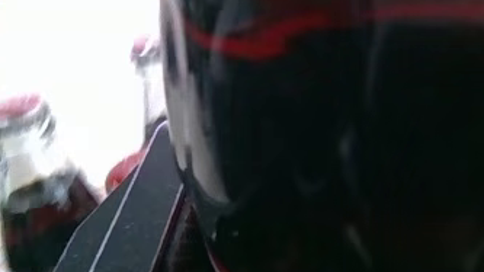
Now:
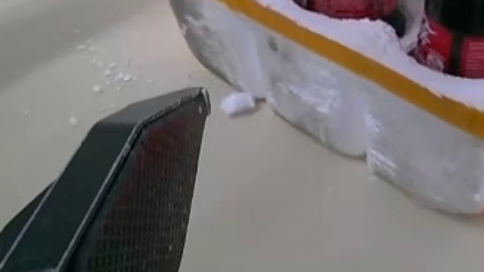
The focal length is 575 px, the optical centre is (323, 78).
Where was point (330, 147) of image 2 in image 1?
out of view
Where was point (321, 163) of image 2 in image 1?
out of view
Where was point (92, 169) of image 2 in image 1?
on the gripper
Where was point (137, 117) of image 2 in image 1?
on the gripper
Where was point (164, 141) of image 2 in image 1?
on the gripper
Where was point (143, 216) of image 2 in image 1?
on the gripper
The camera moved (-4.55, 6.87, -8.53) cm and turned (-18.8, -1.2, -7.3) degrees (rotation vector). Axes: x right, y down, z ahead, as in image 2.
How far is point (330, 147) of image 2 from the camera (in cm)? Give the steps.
Match in image 1: out of view, so can't triangulate
Depth by eye ≈ 35.2 cm
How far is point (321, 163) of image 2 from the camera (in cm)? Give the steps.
Match in image 1: out of view, so can't triangulate
Depth by eye ≈ 34.6 cm
